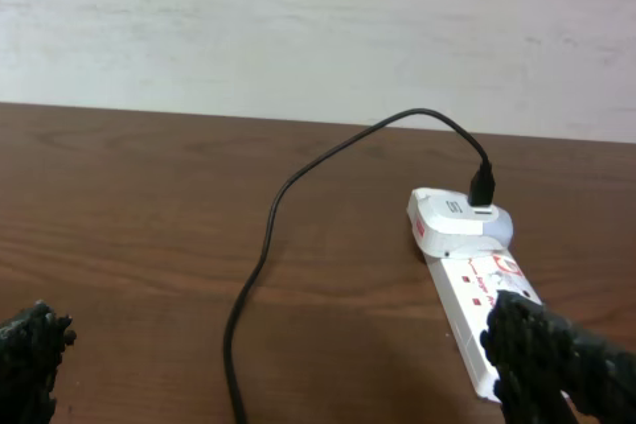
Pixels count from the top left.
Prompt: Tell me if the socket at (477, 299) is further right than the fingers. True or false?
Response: true

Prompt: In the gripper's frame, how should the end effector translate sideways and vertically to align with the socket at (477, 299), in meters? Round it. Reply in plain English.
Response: Move the gripper 0.15 m to the right and 0.12 m down.

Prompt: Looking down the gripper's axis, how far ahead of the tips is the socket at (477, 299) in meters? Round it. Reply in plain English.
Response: I'd say 0.16 m.

